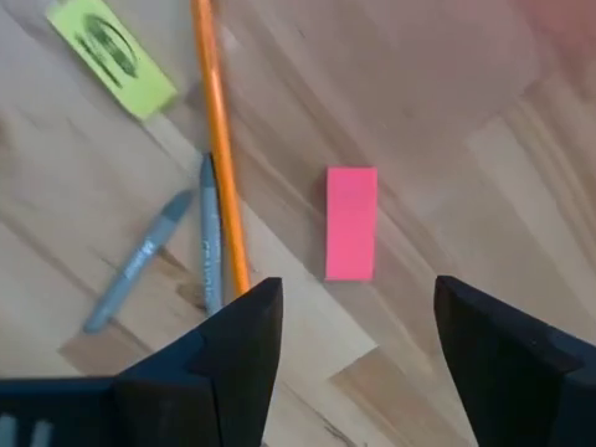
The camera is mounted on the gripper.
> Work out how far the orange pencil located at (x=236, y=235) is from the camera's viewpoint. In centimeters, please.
Roughly 17.9 cm from the viewpoint.
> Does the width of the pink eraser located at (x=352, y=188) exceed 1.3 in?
No
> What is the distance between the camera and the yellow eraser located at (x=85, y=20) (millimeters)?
Close to 155 mm.
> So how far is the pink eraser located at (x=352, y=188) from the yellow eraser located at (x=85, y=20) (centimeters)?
I get 12.4 cm.
